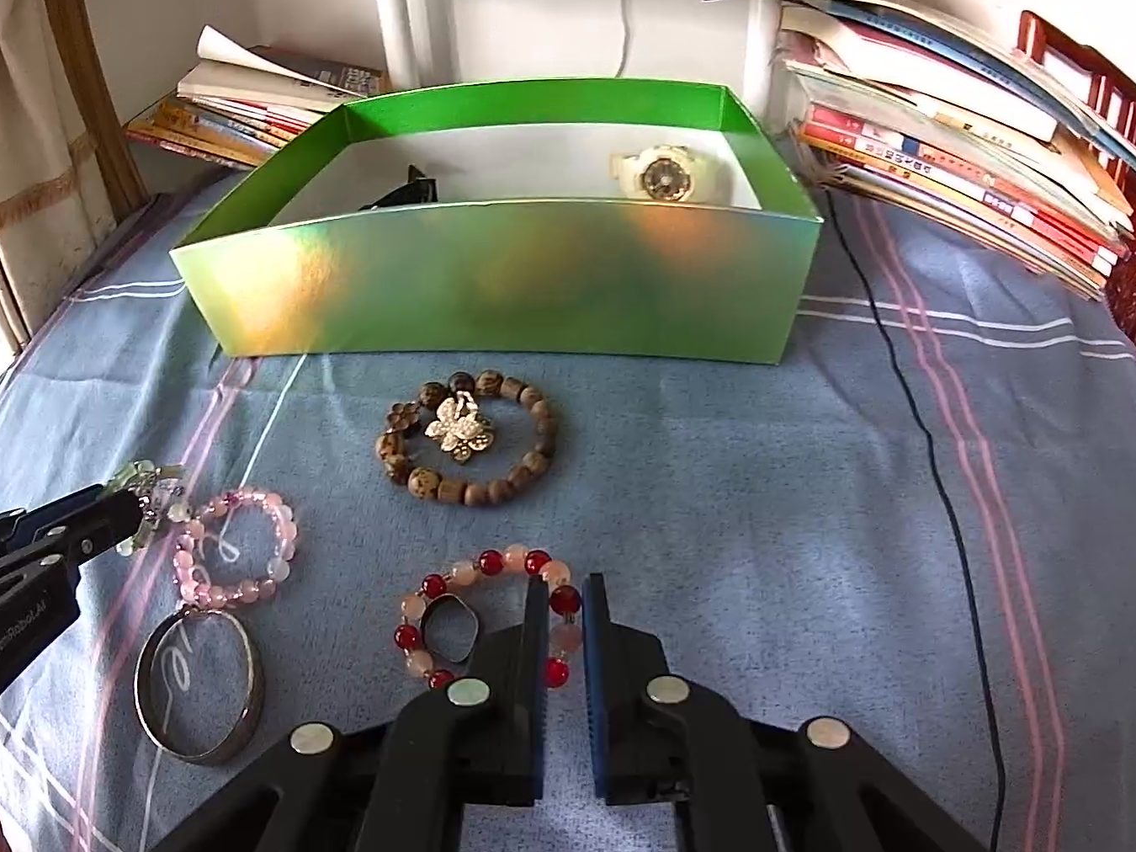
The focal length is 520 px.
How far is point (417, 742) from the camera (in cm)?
6.4
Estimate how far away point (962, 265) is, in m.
0.239
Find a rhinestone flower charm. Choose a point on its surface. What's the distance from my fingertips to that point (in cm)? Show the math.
Where the fingertips would meet: pixel (573, 602), depth ~ 12.9 cm
Rhinestone flower charm: pixel (461, 433), depth ~ 17.8 cm
Ahead = object depth - fingertip depth = 17.8 - 12.9 = 4.9 cm
Right of the fingertips ~ -3.8 cm
Down from the fingertips ~ -4.6 cm
Distance = sqrt(ahead**2 + right**2 + down**2) = sqrt(4.9**2 + (-3.8)**2 + (-4.6)**2) = 7.7 cm
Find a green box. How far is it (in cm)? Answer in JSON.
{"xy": [625, 277], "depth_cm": 18.0}
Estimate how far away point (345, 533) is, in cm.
17.0
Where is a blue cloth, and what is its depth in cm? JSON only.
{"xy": [761, 516], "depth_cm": 16.8}
